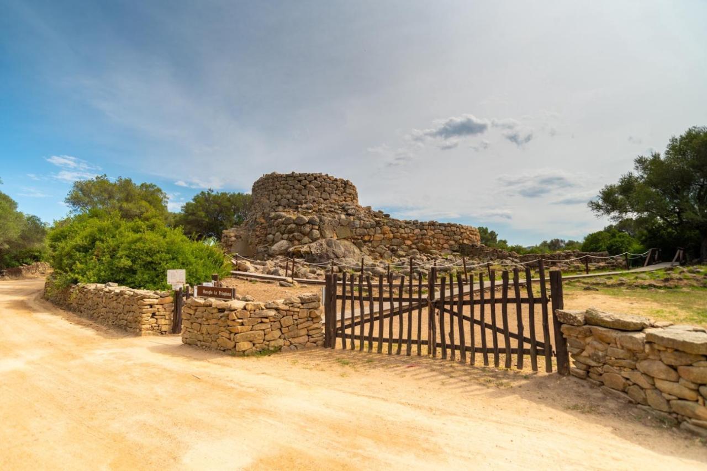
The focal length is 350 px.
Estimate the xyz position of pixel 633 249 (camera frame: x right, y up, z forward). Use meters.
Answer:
(16.86, -0.82, 21.05)

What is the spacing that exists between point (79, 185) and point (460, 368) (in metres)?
31.8

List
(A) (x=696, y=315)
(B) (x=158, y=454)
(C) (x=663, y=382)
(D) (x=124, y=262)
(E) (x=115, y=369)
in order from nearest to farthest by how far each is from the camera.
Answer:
(B) (x=158, y=454) → (C) (x=663, y=382) → (E) (x=115, y=369) → (A) (x=696, y=315) → (D) (x=124, y=262)

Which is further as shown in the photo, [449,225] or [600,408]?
[449,225]

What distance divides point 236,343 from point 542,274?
5.88 m

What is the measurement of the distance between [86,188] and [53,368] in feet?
85.4

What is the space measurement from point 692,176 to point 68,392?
27690 mm

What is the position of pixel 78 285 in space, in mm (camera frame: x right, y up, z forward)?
(-9950, -1826, 12617)

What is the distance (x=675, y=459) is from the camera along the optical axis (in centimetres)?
345

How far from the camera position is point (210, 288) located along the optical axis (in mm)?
7988

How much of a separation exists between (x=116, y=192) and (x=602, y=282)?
31.2 metres

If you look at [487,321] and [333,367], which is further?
[487,321]

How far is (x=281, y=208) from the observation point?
2358 centimetres

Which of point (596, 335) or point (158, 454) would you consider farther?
point (596, 335)

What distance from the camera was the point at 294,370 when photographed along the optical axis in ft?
20.7

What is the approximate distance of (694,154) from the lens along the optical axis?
64.1 feet

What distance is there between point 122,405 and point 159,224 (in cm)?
1476

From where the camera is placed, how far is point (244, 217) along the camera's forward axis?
122 feet

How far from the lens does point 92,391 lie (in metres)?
5.20

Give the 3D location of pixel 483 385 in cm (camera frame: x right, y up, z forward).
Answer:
(199, -231, 537)

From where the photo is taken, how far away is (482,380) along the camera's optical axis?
555 cm

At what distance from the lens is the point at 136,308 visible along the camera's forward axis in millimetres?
9516

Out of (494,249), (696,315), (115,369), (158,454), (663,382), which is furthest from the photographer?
(494,249)
